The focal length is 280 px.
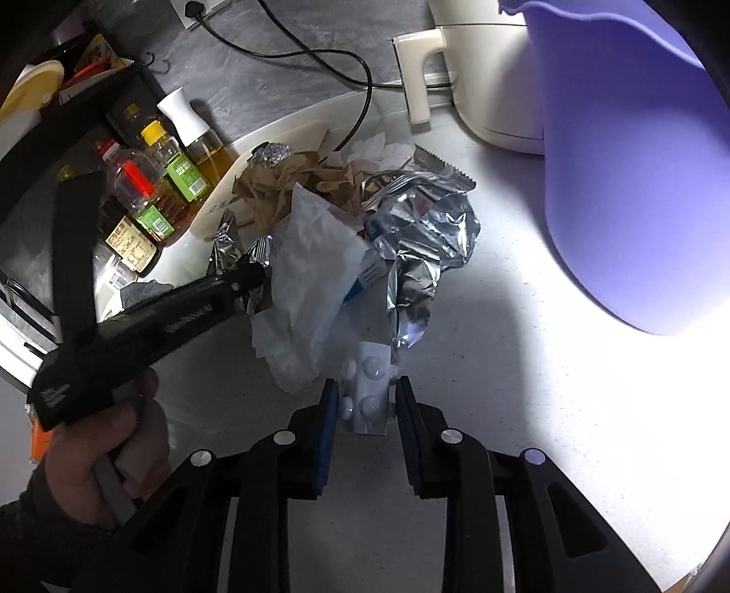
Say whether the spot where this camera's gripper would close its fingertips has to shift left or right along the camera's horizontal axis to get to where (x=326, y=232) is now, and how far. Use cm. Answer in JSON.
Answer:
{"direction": "left", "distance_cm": 2.1}

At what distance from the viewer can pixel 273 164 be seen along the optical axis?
23.2 cm

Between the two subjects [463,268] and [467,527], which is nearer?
[467,527]

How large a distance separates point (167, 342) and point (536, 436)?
175 millimetres

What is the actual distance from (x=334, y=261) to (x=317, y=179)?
0.433 feet

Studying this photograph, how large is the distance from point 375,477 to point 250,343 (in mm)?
131

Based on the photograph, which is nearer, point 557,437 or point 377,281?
point 557,437

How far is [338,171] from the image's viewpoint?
0.22 meters

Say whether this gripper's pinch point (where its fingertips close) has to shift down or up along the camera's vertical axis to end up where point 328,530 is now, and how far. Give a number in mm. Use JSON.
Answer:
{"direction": "down", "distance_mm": 77}

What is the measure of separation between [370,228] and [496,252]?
85 millimetres

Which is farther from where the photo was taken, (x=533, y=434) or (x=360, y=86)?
(x=360, y=86)

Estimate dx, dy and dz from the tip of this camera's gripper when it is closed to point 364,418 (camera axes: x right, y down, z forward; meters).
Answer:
(-0.001, 0.009, -0.013)

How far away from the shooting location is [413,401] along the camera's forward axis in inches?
3.85

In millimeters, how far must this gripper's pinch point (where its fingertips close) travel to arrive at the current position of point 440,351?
47

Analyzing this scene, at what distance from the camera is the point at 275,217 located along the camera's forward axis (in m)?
0.22

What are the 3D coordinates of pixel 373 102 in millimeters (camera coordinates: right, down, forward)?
(13, -322, 341)

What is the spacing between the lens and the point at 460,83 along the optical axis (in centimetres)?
20.5

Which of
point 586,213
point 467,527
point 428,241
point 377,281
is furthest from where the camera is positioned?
point 377,281

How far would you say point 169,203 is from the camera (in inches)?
13.38

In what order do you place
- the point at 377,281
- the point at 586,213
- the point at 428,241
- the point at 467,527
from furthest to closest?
the point at 377,281
the point at 428,241
the point at 586,213
the point at 467,527

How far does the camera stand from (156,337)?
0.10m

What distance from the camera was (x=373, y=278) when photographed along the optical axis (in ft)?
0.59

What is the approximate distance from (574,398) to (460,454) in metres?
0.09

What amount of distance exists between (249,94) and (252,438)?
1.597 feet

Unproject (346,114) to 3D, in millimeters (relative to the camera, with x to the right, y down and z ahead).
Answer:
(-29, -311, 360)

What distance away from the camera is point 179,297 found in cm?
10.7

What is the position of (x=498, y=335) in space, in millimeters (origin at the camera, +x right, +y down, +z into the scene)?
(73, 13, 141)
